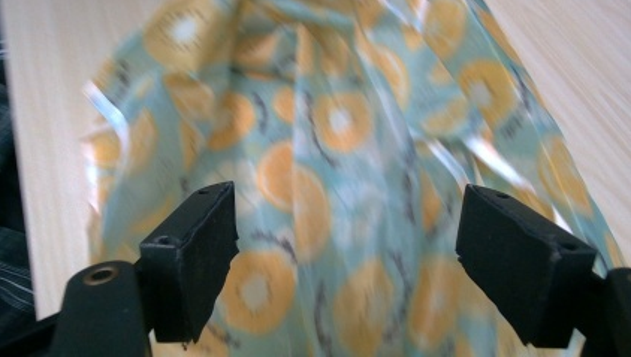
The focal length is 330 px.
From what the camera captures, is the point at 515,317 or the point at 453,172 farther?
the point at 453,172

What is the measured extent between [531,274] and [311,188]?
15.1 centimetres

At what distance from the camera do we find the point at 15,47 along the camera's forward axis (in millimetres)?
254

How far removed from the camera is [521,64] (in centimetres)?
24.5

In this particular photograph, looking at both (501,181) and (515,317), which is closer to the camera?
(515,317)

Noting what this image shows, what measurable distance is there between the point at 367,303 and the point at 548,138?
145mm

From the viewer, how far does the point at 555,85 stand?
0.838ft

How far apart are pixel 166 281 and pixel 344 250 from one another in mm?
147

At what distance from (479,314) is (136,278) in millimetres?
191

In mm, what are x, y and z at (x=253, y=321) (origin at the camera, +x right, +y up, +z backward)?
(-36, -82, -186)

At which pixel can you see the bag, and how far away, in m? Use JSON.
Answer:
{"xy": [335, 111], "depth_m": 0.234}

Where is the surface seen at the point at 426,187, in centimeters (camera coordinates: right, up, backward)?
(7.3, -0.6, -21.4)

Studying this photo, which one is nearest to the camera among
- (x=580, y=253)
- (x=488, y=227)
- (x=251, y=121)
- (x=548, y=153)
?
(x=580, y=253)

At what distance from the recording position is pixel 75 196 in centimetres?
21.2

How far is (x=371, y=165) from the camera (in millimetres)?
220

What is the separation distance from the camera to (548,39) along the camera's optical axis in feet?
0.89

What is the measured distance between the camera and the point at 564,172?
18.8 cm

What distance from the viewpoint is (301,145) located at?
223mm
